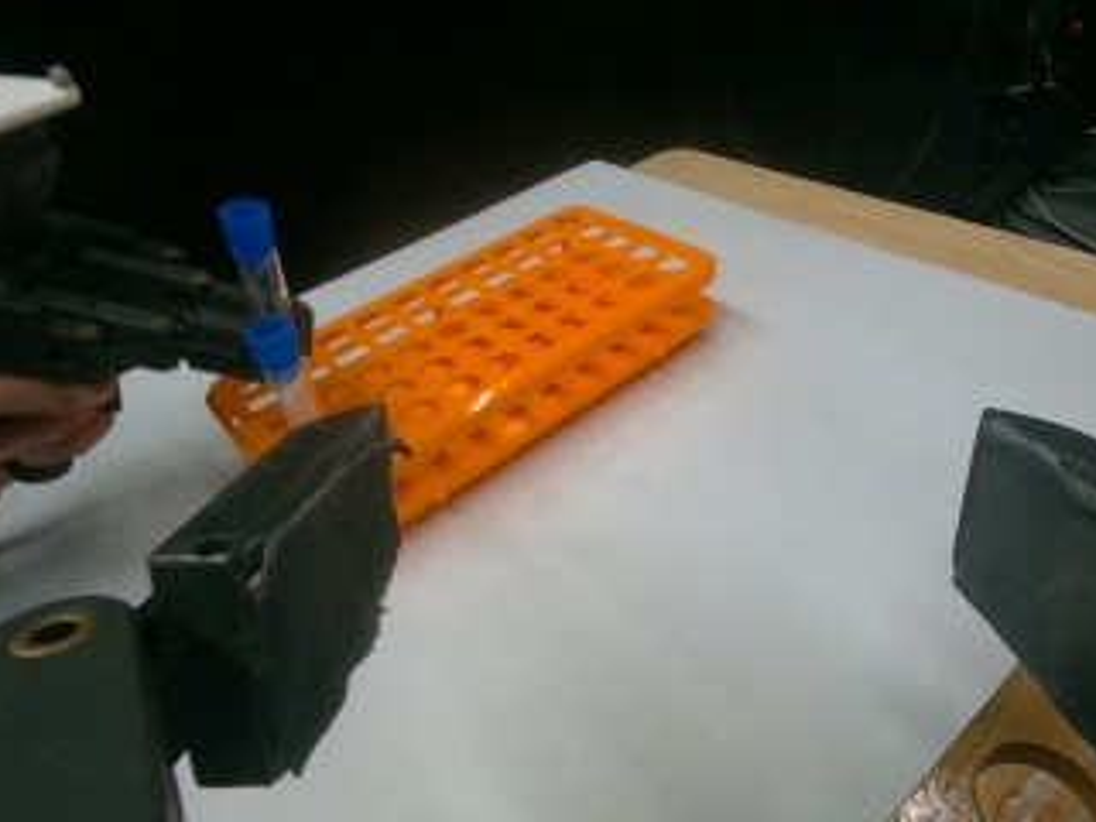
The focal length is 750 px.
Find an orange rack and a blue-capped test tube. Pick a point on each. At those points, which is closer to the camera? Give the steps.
Orange rack: pixel (525, 330), depth ≈ 36.2 cm
Blue-capped test tube: pixel (241, 214), depth ≈ 23.7 cm
Compare the depths: 23.7 < 36.2
Closer to the camera: blue-capped test tube
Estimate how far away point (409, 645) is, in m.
0.288
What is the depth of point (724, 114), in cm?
158.6
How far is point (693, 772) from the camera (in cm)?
23.6
